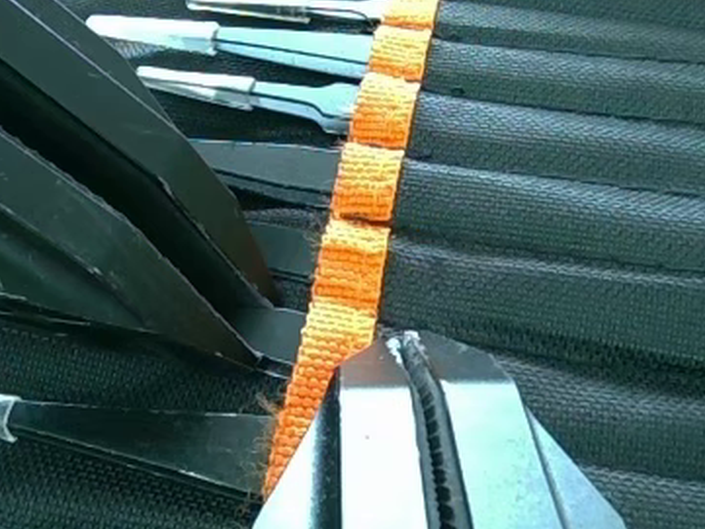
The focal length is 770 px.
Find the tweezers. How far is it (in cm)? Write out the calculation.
Location: (327, 104)
Edge pixels: (174, 94), (353, 110)
Apparent size = sqrt((353 - 174)**2 + (110 - 94)**2) = 180 px
Actual size ~ 3.2 cm
Depth = focal length * actual size / apparent size = 770 * 3.2 / 180 = 13.7 cm
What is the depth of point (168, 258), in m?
0.104
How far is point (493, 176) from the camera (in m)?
0.125
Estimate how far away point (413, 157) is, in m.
0.126
